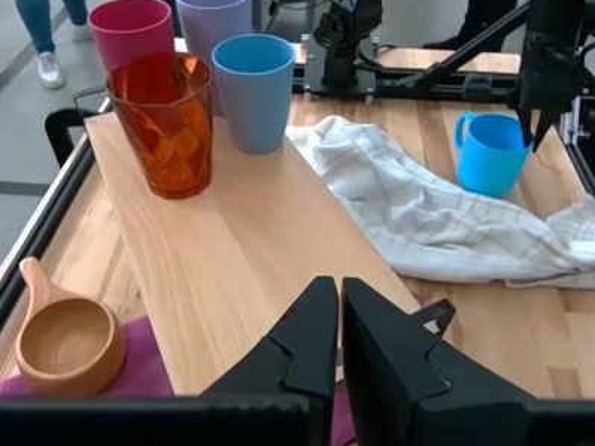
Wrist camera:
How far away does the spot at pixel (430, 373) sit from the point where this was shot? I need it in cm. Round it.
6 centimeters

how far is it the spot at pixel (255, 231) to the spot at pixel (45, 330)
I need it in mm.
236 millimeters

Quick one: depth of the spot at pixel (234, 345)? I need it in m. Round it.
0.35 meters

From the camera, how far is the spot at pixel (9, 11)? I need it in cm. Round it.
318 centimeters

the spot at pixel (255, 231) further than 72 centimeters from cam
no

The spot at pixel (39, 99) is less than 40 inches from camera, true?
no

